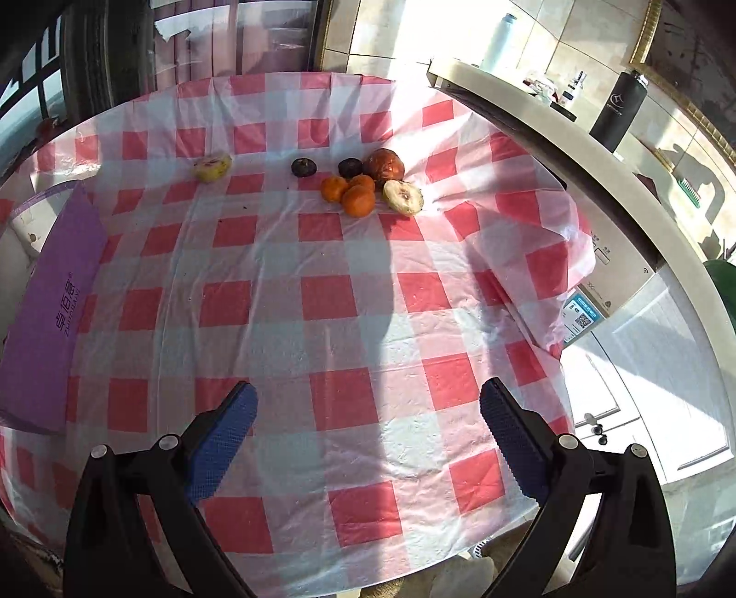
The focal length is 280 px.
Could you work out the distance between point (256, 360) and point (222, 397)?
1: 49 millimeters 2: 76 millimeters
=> 1: 49 millimeters
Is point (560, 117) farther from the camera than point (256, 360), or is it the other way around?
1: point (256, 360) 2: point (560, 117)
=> 2: point (560, 117)
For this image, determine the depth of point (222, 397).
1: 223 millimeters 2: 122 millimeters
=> 1: 223 millimeters
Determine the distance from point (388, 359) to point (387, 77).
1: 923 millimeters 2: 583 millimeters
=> 2: 583 millimeters
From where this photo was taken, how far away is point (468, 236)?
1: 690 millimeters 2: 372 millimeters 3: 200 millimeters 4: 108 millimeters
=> 2: 372 millimeters
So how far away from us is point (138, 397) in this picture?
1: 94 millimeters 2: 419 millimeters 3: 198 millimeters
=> 3: 198 millimeters
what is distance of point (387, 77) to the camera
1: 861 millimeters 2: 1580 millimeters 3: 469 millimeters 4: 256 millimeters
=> 3: 469 millimeters
